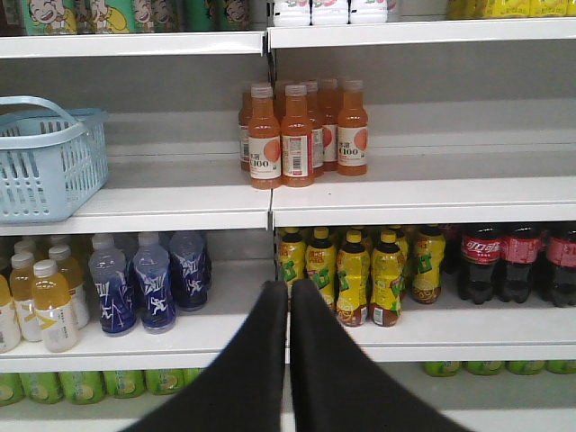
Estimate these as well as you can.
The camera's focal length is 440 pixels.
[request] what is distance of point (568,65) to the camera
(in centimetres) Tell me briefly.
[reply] Point (568,65) lies at roughly 103 cm from the camera.
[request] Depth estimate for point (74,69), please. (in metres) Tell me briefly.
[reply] From the lens, point (74,69) is about 1.04 m away.
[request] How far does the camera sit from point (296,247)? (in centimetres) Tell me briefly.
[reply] The z-distance from the camera to point (296,247) is 94 cm.
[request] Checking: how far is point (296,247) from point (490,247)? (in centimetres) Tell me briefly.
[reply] Point (296,247) and point (490,247) sit about 41 cm from each other.
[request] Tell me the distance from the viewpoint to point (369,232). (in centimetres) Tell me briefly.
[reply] Seen from the camera, point (369,232) lies at a depth of 93 cm.
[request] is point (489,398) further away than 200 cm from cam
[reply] No.
